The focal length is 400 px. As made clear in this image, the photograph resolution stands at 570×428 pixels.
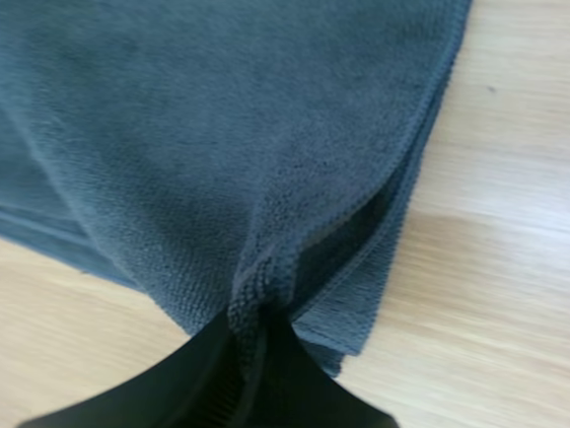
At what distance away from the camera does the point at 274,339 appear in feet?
0.338

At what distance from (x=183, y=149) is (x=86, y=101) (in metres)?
0.058

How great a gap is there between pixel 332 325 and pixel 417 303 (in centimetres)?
3.5

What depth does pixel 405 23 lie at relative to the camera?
0.158m

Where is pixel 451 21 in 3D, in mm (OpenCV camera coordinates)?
(64, -74, 149)

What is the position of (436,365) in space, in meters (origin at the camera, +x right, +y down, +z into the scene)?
(0.059, 0.059, 0.151)

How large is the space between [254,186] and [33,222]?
137 mm

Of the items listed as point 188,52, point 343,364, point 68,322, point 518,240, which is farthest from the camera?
point 68,322

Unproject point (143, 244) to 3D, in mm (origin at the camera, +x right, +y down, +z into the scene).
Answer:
(-61, 13, 172)

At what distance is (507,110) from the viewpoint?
146mm

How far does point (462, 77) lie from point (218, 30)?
0.109 metres

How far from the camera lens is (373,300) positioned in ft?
0.514

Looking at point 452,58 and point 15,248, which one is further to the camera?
point 15,248

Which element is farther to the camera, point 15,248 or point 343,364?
point 15,248

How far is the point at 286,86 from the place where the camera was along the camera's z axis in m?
0.174

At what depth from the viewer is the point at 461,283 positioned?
0.149 meters

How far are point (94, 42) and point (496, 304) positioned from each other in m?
0.220

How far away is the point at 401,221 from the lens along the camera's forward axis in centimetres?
15.5

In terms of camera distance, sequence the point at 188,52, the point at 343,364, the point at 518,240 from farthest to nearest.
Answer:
the point at 188,52 > the point at 343,364 > the point at 518,240

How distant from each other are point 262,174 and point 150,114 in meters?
0.065

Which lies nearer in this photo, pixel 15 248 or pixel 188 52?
pixel 188 52

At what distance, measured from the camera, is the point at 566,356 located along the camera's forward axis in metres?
0.136

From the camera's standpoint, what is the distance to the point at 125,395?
7.0 cm
